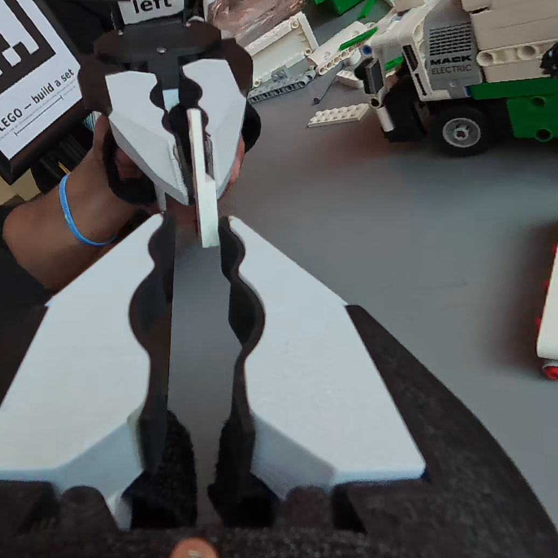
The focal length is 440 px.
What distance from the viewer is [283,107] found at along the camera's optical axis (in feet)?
1.398

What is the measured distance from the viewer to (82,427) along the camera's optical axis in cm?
6.5

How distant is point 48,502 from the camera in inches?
2.26

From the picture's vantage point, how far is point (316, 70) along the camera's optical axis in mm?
435

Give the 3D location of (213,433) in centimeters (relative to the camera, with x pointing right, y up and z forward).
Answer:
(-3.4, -7.2, 20.4)

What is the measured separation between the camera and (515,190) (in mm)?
222

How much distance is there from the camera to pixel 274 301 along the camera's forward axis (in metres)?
0.097

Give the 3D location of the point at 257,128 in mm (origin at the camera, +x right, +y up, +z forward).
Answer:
(-17, 93, 268)

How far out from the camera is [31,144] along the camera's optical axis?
537mm

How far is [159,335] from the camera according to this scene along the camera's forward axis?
0.284m

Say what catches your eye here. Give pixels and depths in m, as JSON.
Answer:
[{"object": "grey table", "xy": [413, 309], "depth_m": 0.203}, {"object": "white-and-green truck model", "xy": [525, 39], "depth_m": 0.188}]
